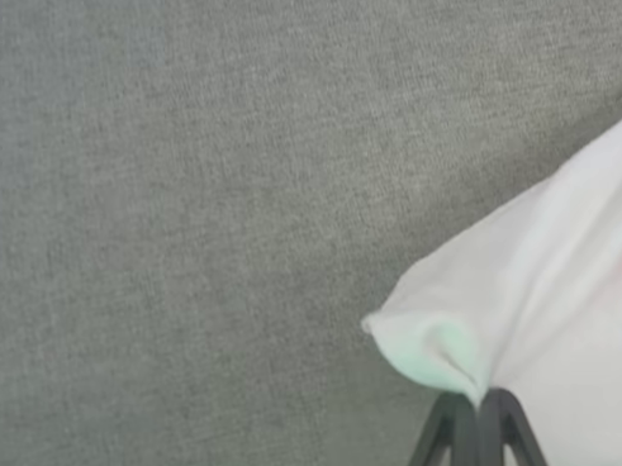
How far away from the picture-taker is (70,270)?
230mm

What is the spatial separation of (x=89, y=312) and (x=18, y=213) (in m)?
0.05

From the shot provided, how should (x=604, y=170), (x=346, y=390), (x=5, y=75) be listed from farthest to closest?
(x=5, y=75) > (x=346, y=390) > (x=604, y=170)

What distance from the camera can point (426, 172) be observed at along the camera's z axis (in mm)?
210

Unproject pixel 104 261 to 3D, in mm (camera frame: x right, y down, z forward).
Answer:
(-65, 10, 228)

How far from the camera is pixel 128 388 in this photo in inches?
8.29

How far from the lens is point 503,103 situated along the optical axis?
0.21 m

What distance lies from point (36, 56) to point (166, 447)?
0.511 feet

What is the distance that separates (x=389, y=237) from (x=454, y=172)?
0.102ft

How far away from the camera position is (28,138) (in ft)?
0.83

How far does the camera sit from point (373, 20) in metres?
0.24

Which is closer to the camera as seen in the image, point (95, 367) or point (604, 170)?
point (604, 170)

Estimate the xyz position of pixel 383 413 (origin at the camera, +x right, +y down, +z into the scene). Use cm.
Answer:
(2.1, 5.5, 18.7)

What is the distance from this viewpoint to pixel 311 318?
20.2 centimetres

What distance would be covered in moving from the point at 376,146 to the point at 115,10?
117 millimetres

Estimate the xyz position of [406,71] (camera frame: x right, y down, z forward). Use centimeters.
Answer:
(3.3, -5.7, 22.5)

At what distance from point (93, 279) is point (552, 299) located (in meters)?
0.16

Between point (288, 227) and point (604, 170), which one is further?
point (288, 227)

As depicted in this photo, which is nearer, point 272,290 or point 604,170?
point 604,170

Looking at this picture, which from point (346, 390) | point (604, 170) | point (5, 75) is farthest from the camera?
point (5, 75)

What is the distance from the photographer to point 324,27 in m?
0.24

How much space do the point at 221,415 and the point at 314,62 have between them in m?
0.12

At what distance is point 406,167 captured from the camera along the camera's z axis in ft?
0.69
